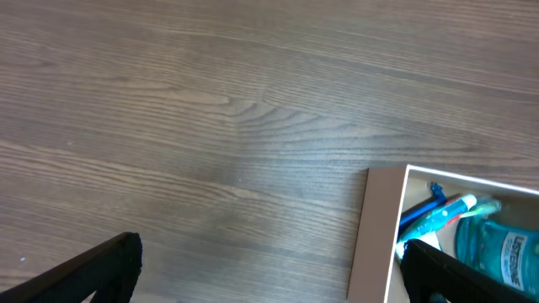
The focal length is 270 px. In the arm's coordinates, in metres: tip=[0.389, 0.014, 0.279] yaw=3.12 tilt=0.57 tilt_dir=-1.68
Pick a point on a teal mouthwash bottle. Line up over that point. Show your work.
Teal mouthwash bottle: at (497, 247)
Going straight down, the gripper lands at: (257, 199)
Offset right in the picture ≈ 0.280 m
Offset up in the picture ≈ -0.051 m
Picture right, in the arm's axes = (cos(yaw), sin(yaw)) = (cos(3.12), sin(3.12)) = (-1.000, 0.022)
Picture up, in the arm's axes = (-sin(yaw), cos(yaw)) = (-0.022, -1.000)
Move = offset right × picture right + offset up × picture up = 0.280 × (-1.000, 0.022) + (-0.051) × (-0.022, -1.000) = (-0.279, 0.057) m
New position = tip + move = (0.389, 0.014) + (-0.279, 0.057) = (0.110, 0.071) m
Length of the move = √((-0.279)² + 0.057²) = 0.285 m
Lined up already (within 0.02 m)? 0.285 ≥ 0.02, so no
